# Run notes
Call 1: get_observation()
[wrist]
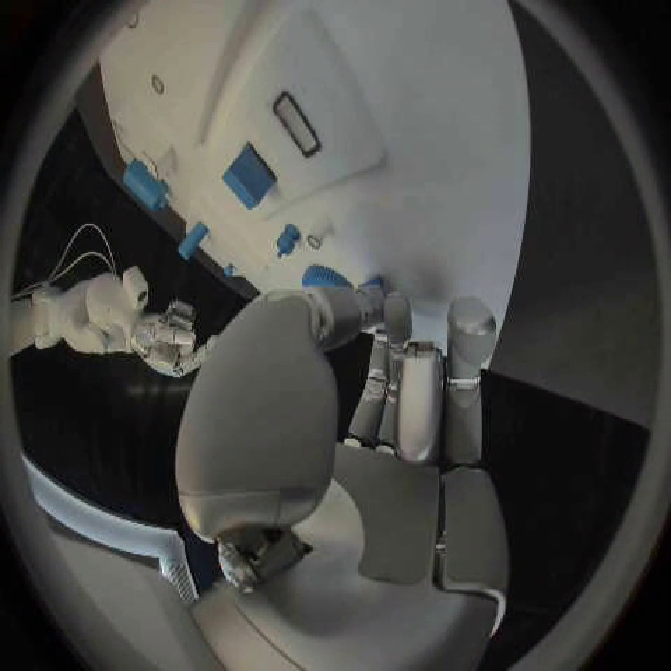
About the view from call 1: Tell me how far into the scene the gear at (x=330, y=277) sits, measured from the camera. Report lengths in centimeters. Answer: 15.0
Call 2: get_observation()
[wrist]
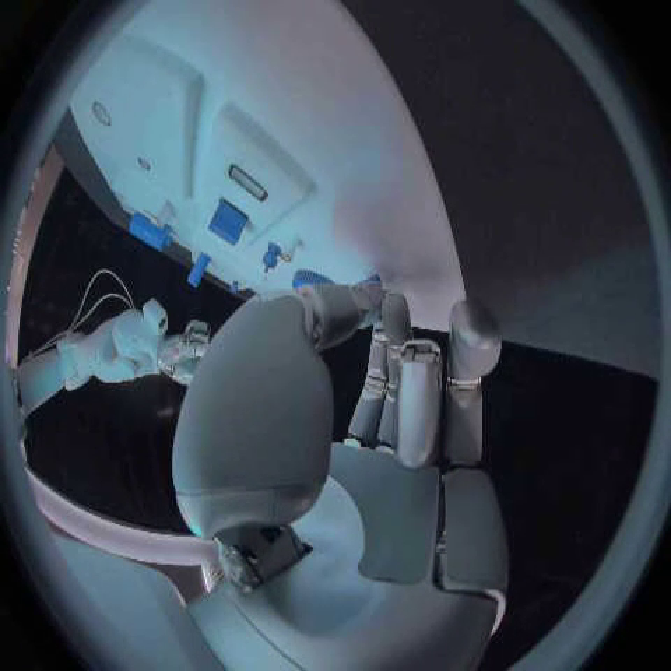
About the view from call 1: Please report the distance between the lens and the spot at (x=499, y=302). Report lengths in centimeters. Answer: 8.8
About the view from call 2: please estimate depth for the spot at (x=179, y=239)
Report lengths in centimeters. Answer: 22.6
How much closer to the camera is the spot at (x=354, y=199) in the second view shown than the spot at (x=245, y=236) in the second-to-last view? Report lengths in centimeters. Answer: 7.8
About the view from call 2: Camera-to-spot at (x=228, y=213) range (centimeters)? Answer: 10.6
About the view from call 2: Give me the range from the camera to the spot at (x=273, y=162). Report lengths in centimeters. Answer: 7.1
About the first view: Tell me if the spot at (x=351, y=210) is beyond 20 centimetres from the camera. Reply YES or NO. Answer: NO
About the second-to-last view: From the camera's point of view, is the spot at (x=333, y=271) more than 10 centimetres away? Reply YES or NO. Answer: YES
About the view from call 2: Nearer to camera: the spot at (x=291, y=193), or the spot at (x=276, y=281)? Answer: spot at (x=291, y=193)
